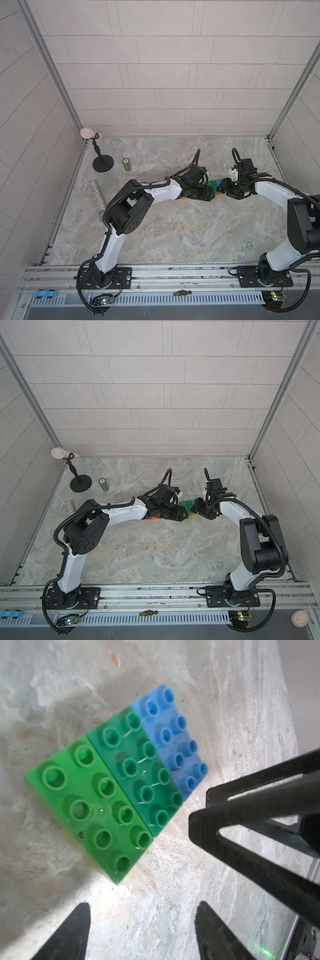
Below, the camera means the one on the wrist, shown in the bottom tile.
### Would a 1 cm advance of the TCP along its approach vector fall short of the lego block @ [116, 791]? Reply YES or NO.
YES

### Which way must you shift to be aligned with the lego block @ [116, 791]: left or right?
left

